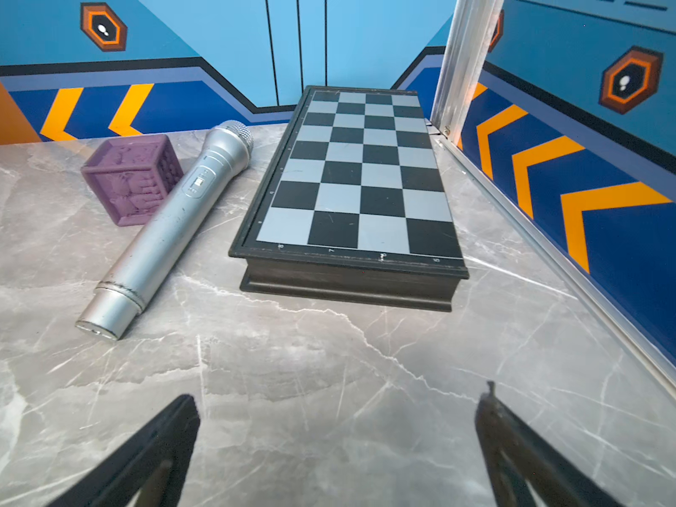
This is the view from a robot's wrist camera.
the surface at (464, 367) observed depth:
184 millimetres
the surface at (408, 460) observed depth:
151 millimetres
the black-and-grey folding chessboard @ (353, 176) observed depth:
256 millimetres
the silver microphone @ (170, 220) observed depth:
221 millimetres
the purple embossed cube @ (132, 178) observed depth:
234 millimetres
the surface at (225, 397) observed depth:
168 millimetres
